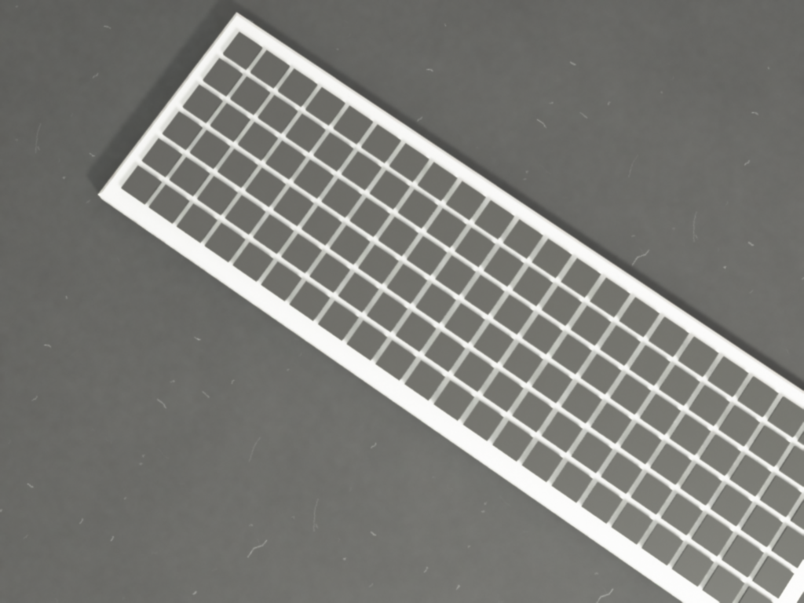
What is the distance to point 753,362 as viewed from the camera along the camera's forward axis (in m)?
0.713

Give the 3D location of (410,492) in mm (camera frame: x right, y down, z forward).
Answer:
(4, 104, 714)

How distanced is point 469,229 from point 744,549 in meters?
0.224

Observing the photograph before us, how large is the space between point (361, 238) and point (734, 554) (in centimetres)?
26.0

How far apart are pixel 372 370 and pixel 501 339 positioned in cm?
7.2

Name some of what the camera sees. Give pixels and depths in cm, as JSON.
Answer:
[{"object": "keyboard", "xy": [479, 319], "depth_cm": 71.4}]

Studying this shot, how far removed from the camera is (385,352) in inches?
27.95

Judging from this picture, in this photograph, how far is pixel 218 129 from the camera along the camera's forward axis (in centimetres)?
73.2

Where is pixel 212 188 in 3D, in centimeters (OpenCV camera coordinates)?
(-10.4, -6.2, 72.6)

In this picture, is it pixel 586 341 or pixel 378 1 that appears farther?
pixel 378 1

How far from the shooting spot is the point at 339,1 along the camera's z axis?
0.764 meters

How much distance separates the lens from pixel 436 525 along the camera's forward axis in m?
0.711

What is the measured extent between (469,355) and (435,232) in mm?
71

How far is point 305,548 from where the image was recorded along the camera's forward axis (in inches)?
27.88

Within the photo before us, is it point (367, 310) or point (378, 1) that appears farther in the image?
point (378, 1)

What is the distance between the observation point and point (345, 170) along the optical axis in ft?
2.388

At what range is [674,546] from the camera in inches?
27.27
